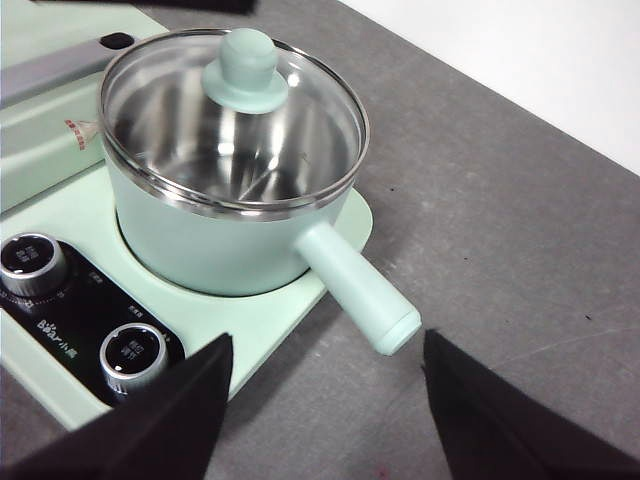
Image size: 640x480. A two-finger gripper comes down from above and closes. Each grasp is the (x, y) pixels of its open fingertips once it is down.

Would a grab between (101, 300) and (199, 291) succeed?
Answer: No

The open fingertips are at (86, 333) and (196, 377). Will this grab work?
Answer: Yes

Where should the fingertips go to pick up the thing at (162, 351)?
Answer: [[103, 330], [177, 387]]

